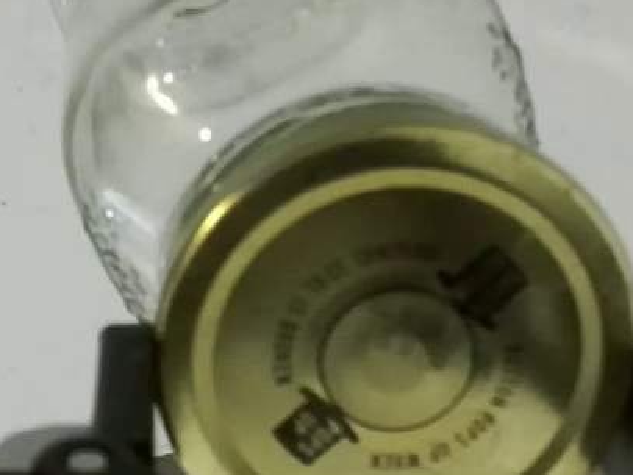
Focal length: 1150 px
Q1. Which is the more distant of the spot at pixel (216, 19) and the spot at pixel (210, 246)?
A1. The spot at pixel (216, 19)

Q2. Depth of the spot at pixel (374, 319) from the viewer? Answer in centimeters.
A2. Around 15.4 cm

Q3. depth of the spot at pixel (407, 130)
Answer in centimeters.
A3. Around 15.0 cm

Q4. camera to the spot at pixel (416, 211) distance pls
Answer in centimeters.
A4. Around 15.2 cm

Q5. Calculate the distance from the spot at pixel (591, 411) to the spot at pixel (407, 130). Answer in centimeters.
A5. Around 4.5 cm

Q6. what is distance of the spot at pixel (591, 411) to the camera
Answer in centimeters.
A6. Around 15.8 cm

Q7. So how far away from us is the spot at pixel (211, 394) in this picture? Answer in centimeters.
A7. Around 15.2 cm

